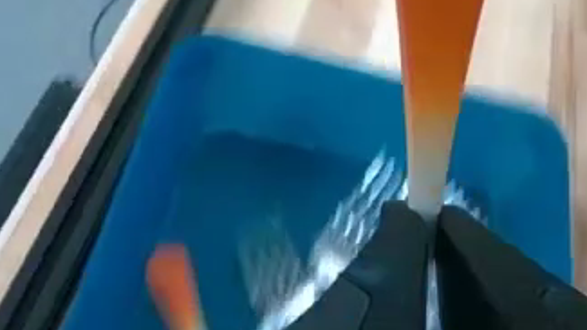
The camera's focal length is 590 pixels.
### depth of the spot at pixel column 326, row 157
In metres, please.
0.317 m

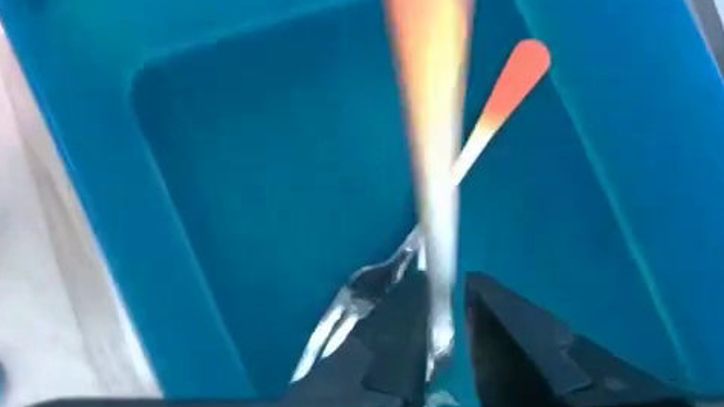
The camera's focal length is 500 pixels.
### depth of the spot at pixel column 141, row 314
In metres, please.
0.125 m

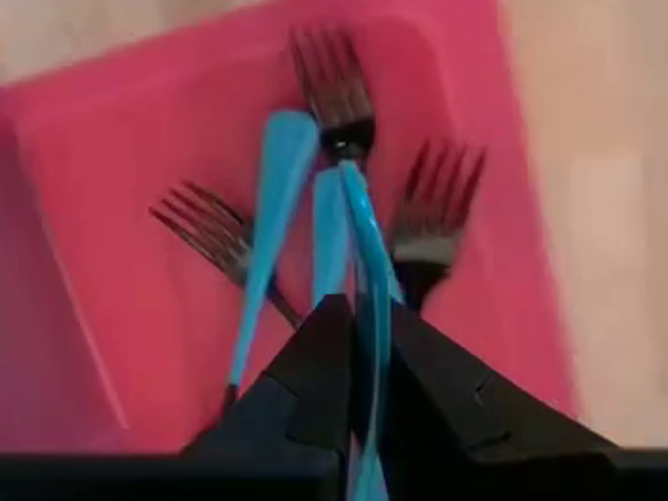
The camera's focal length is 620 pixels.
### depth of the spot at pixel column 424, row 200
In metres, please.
0.235 m

